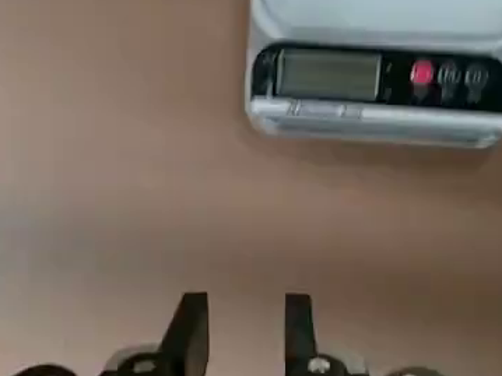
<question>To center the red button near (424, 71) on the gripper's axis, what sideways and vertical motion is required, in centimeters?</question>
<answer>Right: 8.5 centimeters, up: 7.3 centimeters</answer>
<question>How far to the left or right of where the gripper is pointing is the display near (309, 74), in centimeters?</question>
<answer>Right: 2.4 centimeters</answer>
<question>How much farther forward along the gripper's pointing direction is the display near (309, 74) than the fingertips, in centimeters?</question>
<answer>Approx. 15.1 centimeters</answer>
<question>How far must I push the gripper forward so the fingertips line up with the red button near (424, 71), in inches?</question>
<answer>Approx. 5.8 inches</answer>
